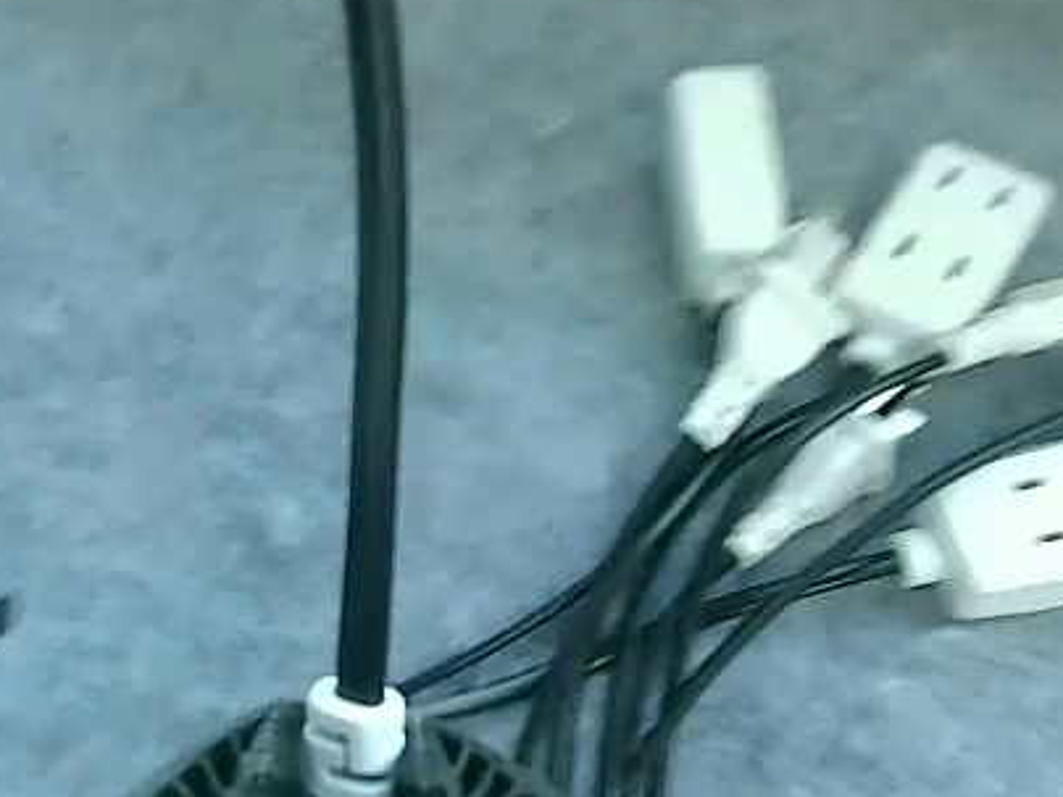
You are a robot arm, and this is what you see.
(1) Suppose a camera move to centre the white outlet socket seen at (x=951, y=232) is too large. Which side of centre will the white outlet socket seen at (x=951, y=232) end up on, right or left?
Solution: left
(2) If you guide a person sharing the camera's view toward the white outlet socket seen at (x=951, y=232) by clock directions, with 12 straight ahead, is it closer to 9 o'clock or 3 o'clock?
Solution: 3 o'clock
